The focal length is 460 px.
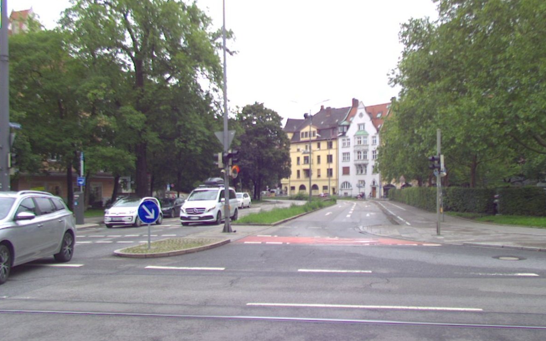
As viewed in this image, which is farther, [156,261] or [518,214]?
[518,214]

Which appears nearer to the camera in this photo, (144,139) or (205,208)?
(205,208)

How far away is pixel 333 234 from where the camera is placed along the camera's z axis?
16.7 metres

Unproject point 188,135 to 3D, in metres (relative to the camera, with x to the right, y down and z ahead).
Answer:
(-6.62, -2.65, 36.88)

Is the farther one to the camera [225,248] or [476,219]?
[476,219]

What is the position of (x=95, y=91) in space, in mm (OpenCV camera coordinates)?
(-12378, -5326, 33261)

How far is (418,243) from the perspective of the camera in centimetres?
1359

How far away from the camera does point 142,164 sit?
41.7m

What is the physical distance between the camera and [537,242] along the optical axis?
1281 cm

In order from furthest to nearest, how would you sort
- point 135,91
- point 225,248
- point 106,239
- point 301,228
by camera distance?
1. point 135,91
2. point 301,228
3. point 106,239
4. point 225,248

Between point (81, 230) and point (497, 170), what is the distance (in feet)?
237

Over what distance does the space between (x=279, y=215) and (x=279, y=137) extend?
53601 mm

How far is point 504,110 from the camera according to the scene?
835 inches

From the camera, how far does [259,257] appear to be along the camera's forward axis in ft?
34.9

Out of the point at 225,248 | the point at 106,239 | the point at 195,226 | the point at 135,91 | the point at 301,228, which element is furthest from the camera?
the point at 135,91

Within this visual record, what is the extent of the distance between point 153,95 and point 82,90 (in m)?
8.06

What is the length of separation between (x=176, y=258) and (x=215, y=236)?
5.08 m

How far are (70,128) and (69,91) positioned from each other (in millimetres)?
3140

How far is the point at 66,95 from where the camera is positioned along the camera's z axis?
3613cm

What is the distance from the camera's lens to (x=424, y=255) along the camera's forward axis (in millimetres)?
10823

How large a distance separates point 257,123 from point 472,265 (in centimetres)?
6882

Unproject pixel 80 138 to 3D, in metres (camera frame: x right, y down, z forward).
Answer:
(-14.31, -2.27, 35.33)

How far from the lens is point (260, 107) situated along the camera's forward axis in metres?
80.0
